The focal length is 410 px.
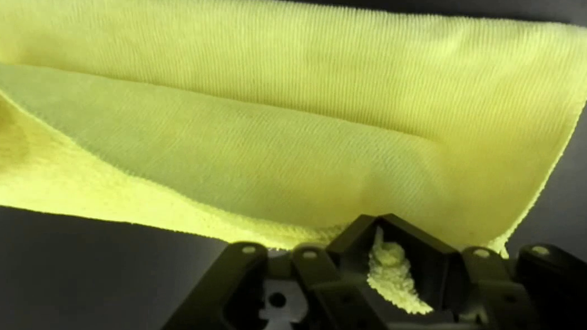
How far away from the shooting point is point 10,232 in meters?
0.263

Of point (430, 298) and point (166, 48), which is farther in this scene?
point (166, 48)

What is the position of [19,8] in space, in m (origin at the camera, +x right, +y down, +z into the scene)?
(-0.128, -0.073, 0.196)

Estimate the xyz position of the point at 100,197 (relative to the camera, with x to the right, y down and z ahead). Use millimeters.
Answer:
(-93, 16, 199)

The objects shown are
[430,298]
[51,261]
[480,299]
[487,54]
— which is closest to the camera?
[480,299]

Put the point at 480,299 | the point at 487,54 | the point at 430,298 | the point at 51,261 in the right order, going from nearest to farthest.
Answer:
the point at 480,299
the point at 430,298
the point at 487,54
the point at 51,261

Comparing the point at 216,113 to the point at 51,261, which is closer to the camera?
the point at 216,113

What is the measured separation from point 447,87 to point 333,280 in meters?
0.115

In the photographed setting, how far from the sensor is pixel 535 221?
223 millimetres

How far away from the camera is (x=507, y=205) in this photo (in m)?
0.176

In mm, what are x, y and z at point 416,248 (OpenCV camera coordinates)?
(43, 29, 140)

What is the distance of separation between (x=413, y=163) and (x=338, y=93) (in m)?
0.047

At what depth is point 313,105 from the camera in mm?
196

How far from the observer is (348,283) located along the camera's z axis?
0.103m

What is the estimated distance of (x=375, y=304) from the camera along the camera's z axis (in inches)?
3.71

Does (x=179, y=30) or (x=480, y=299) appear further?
(x=179, y=30)

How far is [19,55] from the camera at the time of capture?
0.672 feet

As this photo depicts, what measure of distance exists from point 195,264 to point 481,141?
0.595ft

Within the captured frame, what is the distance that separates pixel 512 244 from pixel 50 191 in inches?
9.82

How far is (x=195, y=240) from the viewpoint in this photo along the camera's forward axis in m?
0.252

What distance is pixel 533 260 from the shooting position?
11.7 centimetres

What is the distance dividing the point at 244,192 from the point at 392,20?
0.099 m

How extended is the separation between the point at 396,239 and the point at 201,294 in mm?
82
